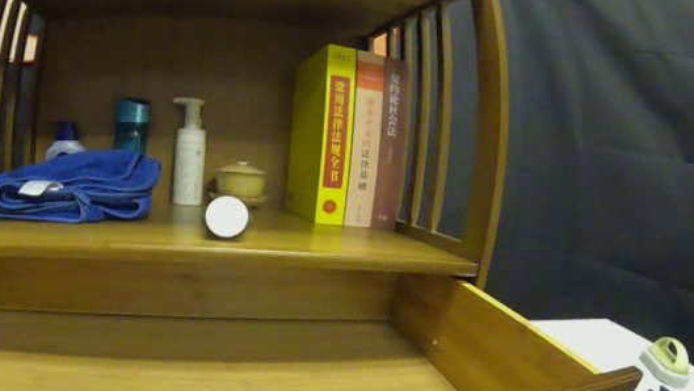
Query: Compare the small lidded jar at x=242, y=181 with the folded blue towel at x=71, y=186: which one is closer to the camera?
Options: the small lidded jar | the folded blue towel
Result: the folded blue towel
Query: Compare point x=261, y=228 with the teal cup at x=130, y=123: which one is closer to the camera?
Options: point x=261, y=228 | the teal cup at x=130, y=123
Result: point x=261, y=228
Query: Compare the white pump bottle at x=189, y=152 with point x=459, y=298: which one is closer to the camera?
Options: the white pump bottle at x=189, y=152 | point x=459, y=298
Result: point x=459, y=298
Query: Compare point x=526, y=36 with point x=244, y=179: which one is closer to the camera?
Options: point x=526, y=36 | point x=244, y=179
Result: point x=244, y=179
